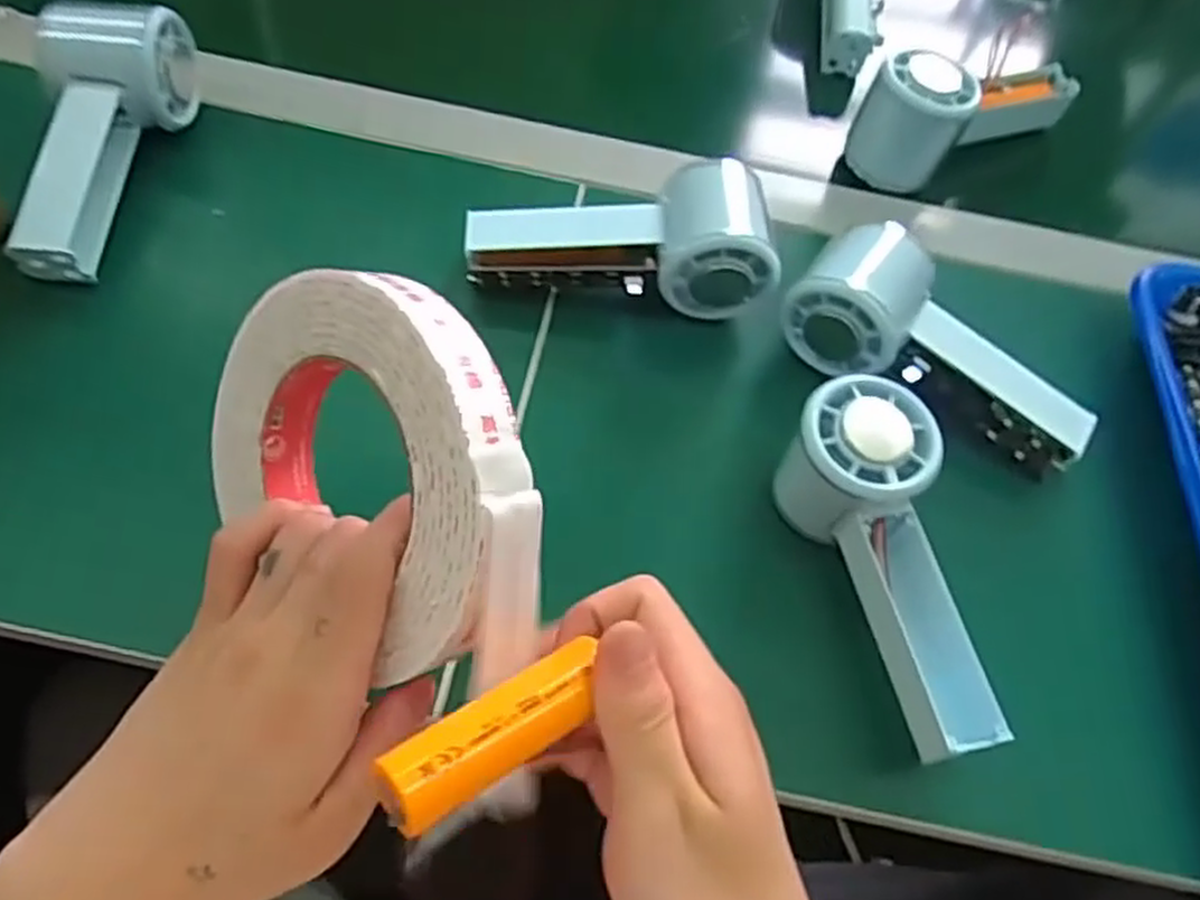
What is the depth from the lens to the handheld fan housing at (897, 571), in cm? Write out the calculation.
Edge pixels: (836, 378), (930, 764)
Physical span across the line of sight ~ 16.7 cm
Span in the image = sqrt((930 - 836)**2 + (764 - 378)**2) = 397 px
Focal length ~ 860 px
Distance from the camera = focal length * physical span / span in the image = 860 * 16.7 / 397 = 36.2 cm
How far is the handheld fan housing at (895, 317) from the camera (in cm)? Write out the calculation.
Edge pixels: (830, 240), (1064, 470)
Physical span across the line of sight ~ 16.2 cm
Span in the image = sqrt((1064 - 830)**2 + (470 - 240)**2) = 328 px
Distance from the camera = focal length * physical span / span in the image = 860 * 16.2 / 328 = 42.5 cm
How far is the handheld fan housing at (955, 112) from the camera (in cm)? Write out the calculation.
Edge pixels: (848, 168), (1059, 65)
Physical span across the line of sight ~ 13.8 cm
Span in the image = sqrt((1059 - 848)**2 + (168 - 65)**2) = 235 px
Distance from the camera = focal length * physical span / span in the image = 860 * 13.8 / 235 = 50.5 cm
